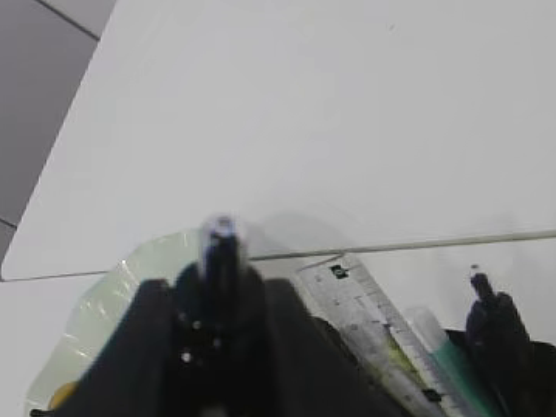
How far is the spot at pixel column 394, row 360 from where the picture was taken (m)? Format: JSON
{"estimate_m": 0.260}
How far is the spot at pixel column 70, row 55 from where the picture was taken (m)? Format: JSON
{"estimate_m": 1.472}
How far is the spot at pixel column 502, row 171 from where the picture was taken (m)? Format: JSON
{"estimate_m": 0.400}
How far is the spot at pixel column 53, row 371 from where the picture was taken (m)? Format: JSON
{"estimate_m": 0.528}
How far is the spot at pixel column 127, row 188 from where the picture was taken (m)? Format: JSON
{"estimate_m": 0.700}
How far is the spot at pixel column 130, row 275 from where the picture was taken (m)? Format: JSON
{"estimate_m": 0.520}
